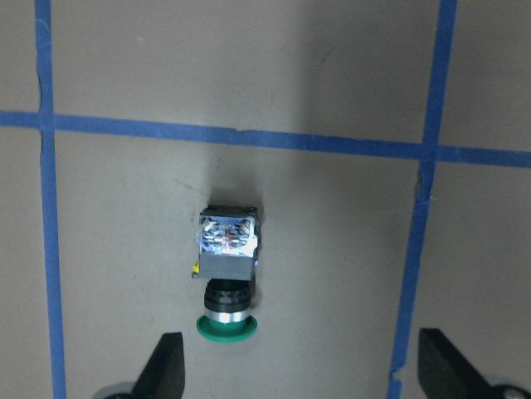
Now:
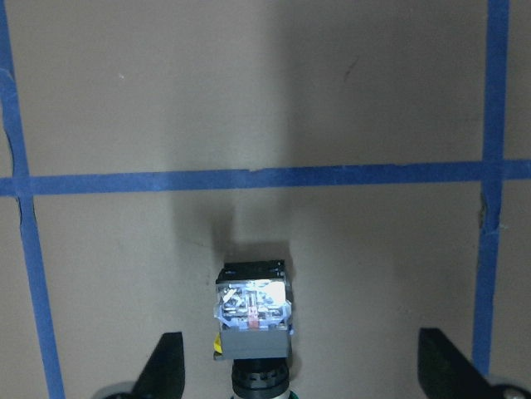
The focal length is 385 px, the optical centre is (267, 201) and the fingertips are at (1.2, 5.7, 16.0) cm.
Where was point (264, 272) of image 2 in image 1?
[239, 212]
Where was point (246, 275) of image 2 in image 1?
[224, 212]
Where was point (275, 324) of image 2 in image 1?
[243, 252]
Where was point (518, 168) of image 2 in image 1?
[449, 153]
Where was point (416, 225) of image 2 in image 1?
[364, 190]
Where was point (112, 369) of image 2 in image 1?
[104, 285]
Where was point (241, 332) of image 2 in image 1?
[216, 256]
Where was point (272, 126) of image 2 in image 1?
[259, 96]
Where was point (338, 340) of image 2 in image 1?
[294, 278]
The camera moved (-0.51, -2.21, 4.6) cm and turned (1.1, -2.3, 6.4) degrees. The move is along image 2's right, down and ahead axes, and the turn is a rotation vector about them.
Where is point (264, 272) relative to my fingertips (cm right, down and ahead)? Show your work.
In image 1: (239, 212)
Lens distortion: small
With the camera's turn undone = (239, 212) rotated by (-1.1, 2.3, -6.4) degrees = (256, 222)
Disparity in y = 222 - 272 = -50 px
Pixels from centre = 222 - 201 = 21 px
Depth = (focal length * move down - pixels from centre * move ahead) / disparity = (385 * (-2.21) - 21 * 4.6) / (-50) = (-850.85 - 96.6) / (-50) = -947.45 / (-50) = 18.9 cm
Right of the camera = (x - centre x) * depth / focal length = (264 - 267) * 18.9 / 385 = -0.1 cm
Down from the camera = (y - centre y) * depth / focal length = (272 - 201) * 18.9 / 385 = 3.5 cm
From the fingertips = (right, down, depth) - fingertips = (-0.1, 3.5, 18.9) - (1.2, 5.7, 16.0) = (-1.3, -2.2, 2.9) cm
Is that point where the fingertips would close? no
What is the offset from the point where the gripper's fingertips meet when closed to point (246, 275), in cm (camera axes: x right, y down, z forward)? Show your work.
In image 1: (224, 212)
Lens distortion: small
With the camera's turn undone = (224, 212) rotated by (-1.1, 2.3, -6.4) degrees = (241, 223)
Disparity in y = 223 - 275 = -52 px
Pixels from centre = 223 - 201 = 22 px
Depth = (focal length * move down - pixels from centre * move ahead) / disparity = (385 * (-2.21) - 22 * 4.6) / (-52) = (-850.85 - 101.2) / (-52) = -952.05 / (-52) = 18.3 cm
Right of the camera = (x - centre x) * depth / focal length = (246 - 267) * 18.3 / 385 = -1.0 cm
Down from the camera = (y - centre y) * depth / focal length = (275 - 201) * 18.3 / 385 = 3.5 cm
From the fingertips = (right, down, depth) - fingertips = (-1.0, 3.5, 18.3) - (1.2, 5.7, 16.0) = (-2.2, -2.2, 2.3) cm
Is that point where the fingertips would close? no
